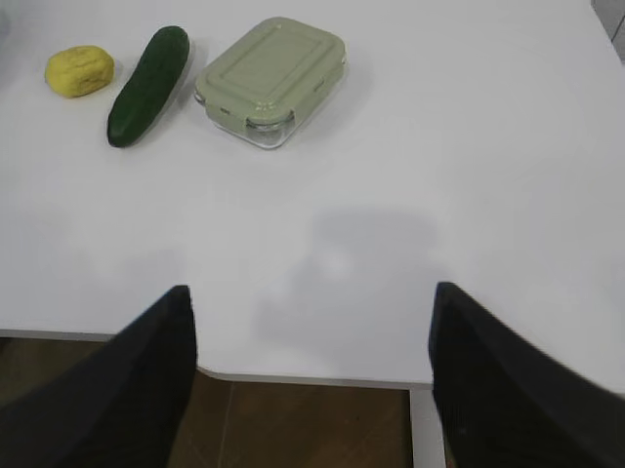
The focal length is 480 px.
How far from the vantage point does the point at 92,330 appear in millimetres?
361

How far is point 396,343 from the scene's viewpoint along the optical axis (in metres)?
0.350

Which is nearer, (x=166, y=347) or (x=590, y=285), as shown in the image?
(x=166, y=347)

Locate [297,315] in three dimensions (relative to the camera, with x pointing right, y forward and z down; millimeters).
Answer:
(-13, 364, 75)

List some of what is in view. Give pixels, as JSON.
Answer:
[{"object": "brown floor", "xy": [302, 429]}]

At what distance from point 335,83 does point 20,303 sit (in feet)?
1.085

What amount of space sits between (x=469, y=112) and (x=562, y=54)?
15.0 centimetres

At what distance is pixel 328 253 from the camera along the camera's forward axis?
15.54 inches

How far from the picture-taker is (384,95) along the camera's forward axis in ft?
1.655

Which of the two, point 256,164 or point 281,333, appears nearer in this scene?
point 281,333

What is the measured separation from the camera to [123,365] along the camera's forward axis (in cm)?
8.2

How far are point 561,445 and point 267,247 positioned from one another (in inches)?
13.61

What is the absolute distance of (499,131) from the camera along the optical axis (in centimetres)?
47.1

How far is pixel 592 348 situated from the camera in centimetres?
34.5

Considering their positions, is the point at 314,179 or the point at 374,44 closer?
the point at 314,179

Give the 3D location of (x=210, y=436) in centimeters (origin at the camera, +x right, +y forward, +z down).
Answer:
(-23.8, 110.5, 50.5)

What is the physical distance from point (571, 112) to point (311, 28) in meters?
0.273

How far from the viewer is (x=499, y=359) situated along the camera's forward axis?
8.4cm
